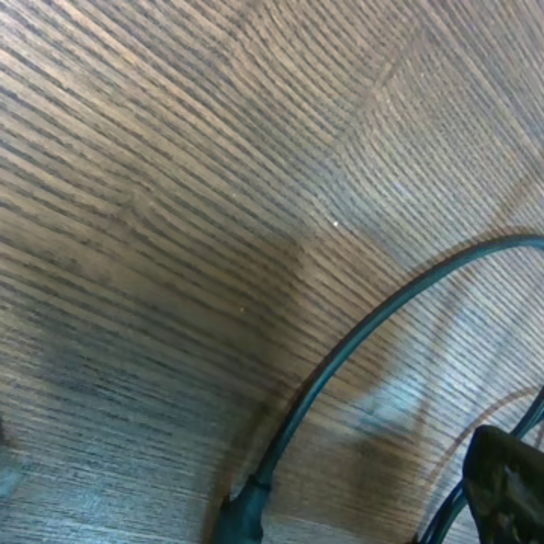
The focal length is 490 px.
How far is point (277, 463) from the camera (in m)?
0.144
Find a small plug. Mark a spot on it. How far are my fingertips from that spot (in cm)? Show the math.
Where the fingertips would meet: pixel (231, 447), depth ≈ 9.5 cm
Small plug: pixel (251, 499), depth ≈ 13.6 cm
Forward = object depth − fingertip depth = 13.6 − 9.5 = 4.1 cm
Right of the fingertips ≈ 0.5 cm
Down from the fingertips ≈ 2.9 cm
Total distance = √(forward² + right² + down²) = √(4.1² + 0.5² + 2.9²) = 5.0 cm
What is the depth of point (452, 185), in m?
0.144
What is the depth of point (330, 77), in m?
0.114
